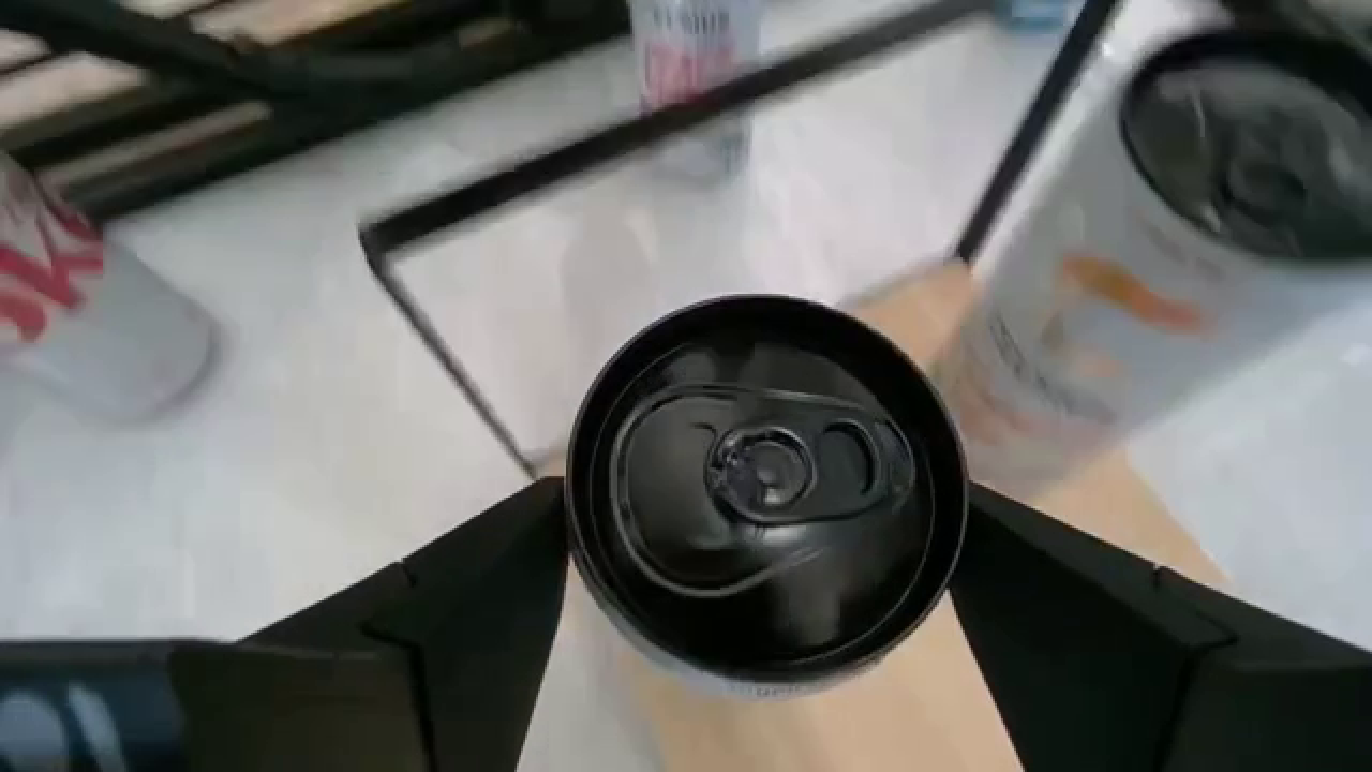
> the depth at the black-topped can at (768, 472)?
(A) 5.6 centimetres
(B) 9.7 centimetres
B
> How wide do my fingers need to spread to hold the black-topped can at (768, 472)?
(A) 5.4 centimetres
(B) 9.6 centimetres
A
